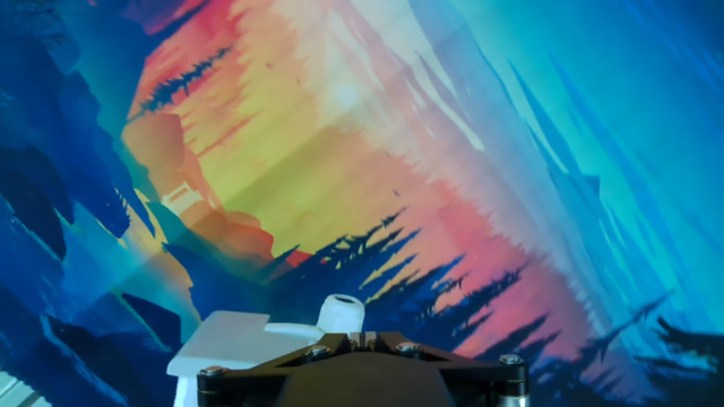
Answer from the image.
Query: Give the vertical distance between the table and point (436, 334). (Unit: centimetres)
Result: 0.0
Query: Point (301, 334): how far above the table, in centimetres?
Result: 13.3
